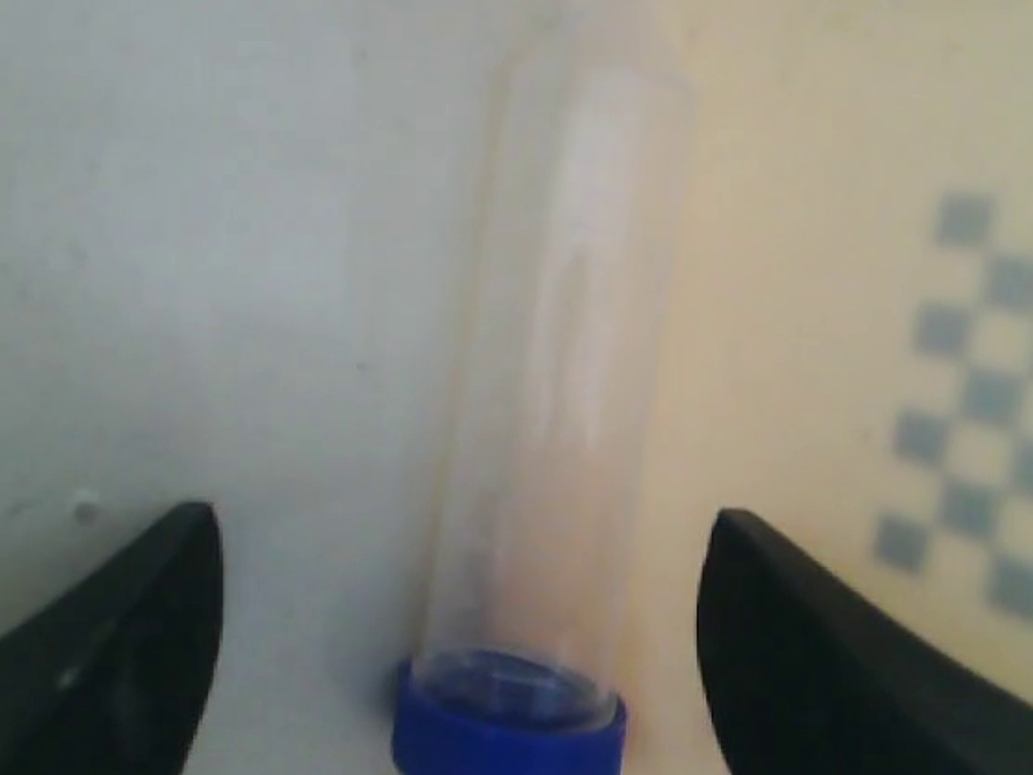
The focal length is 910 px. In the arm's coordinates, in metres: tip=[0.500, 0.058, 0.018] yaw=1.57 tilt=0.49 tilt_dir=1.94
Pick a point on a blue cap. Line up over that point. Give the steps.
Blue cap: pixel (511, 751)
Going straight down, the gripper lands at: (417, 527)
Offset right in the image ≈ 0.001 m
Offset up in the image ≈ -0.018 m
Image right, in the arm's axes = (cos(yaw), sin(yaw)) = (cos(1.57), sin(1.57)) = (0.001, 1.000)
Image up, in the arm's axes = (-sin(yaw), cos(yaw)) = (-1.000, 0.001)
Move = offset right × image right + offset up × image up = 0.001 × (0.001, 1.000) + (-0.018) × (-1.000, 0.001) = (0.018, 0.001) m
New position = tip + move = (0.500, 0.058) + (0.018, 0.001) = (0.518, 0.059) m
Length of the move = √(0.018² + 0.001²) = 0.018 m
Lined up before the move (within 0.02 m)? 0.018 < 0.02, so yes
